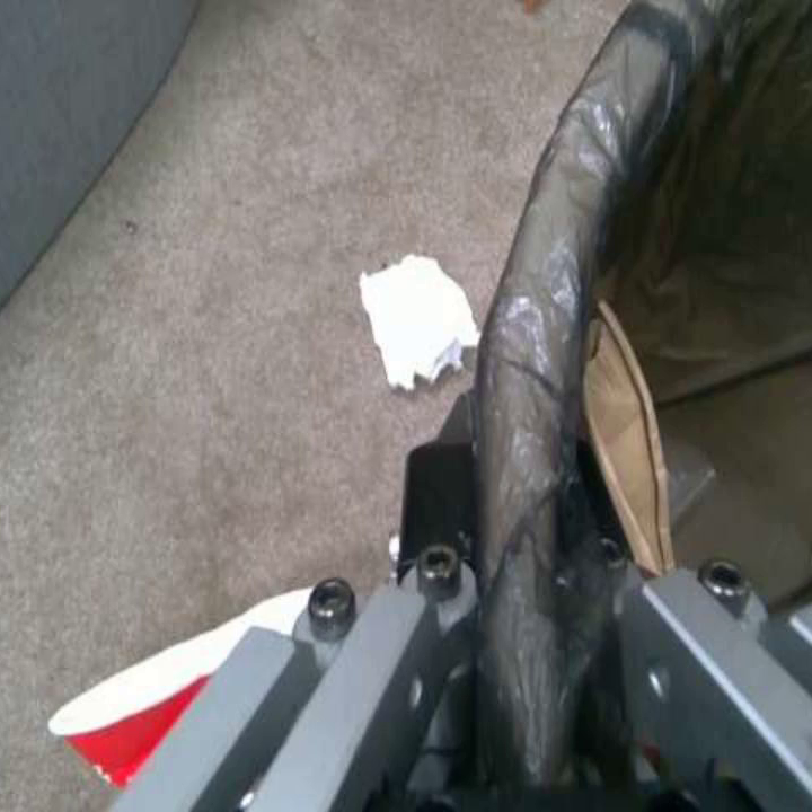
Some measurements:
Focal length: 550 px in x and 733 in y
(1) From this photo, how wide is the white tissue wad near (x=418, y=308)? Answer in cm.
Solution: 9.1 cm, roughly.
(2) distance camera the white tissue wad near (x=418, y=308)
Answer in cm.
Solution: Close to 50.8 cm.
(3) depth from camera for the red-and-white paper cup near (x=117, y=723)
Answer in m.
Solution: I'd estimate 0.307 m.
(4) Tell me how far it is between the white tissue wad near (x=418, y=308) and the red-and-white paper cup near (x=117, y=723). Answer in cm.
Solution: Best guess: 32.8 cm.
